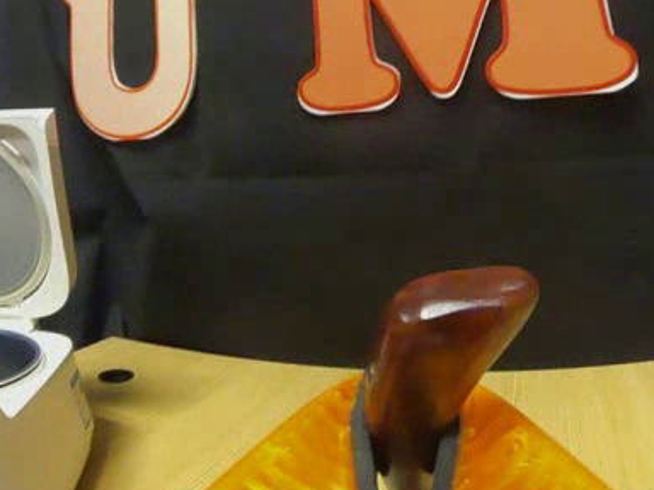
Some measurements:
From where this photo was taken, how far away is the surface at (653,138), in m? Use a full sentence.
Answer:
The estimated depth of the surface at (653,138) from the camera is 0.493 m.
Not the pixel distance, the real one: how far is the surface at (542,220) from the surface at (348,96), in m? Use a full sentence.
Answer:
The estimated distance from the surface at (348,96) to the surface at (542,220) is 0.274 m.
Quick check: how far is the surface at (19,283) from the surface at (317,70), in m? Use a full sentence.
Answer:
Taking depth into account, the surface at (19,283) and the surface at (317,70) are 0.433 m apart.
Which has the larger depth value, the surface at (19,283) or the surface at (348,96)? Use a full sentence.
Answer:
Looking at the surface at (19,283) and the surface at (348,96), the one further back is the surface at (348,96).
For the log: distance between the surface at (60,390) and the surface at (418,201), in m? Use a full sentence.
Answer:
The 3D distance between the surface at (60,390) and the surface at (418,201) comes to 0.452 m.
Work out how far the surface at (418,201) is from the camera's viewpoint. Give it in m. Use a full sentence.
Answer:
The distance from the camera to the surface at (418,201) is 0.626 m.
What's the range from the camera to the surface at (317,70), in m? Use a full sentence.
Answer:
Relative to the camera, the surface at (317,70) sits at a depth of 0.611 m.
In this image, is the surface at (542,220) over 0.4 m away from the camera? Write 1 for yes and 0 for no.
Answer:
1
